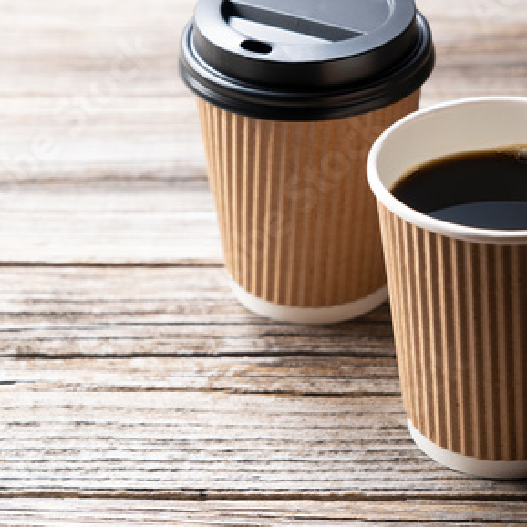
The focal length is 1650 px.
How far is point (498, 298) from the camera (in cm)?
46.5
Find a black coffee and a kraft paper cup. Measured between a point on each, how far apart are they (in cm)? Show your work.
Black coffee: pixel (507, 188), depth ≈ 50.2 cm
Kraft paper cup: pixel (506, 294), depth ≈ 46.4 cm
Difference in the image plane ≈ 3.1 cm
Depth difference = 50.2 - 46.4 = 3.8 cm
Straight-line distance = √(difference in the image plane² + depth difference²) = √(3.1² + 3.8²) = 4.9 cm
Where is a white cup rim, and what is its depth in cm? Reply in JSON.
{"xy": [509, 234], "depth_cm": 45.1}
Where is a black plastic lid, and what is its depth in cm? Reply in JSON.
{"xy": [305, 42], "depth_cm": 52.3}
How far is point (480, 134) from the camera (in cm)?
51.4
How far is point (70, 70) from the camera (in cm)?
74.4
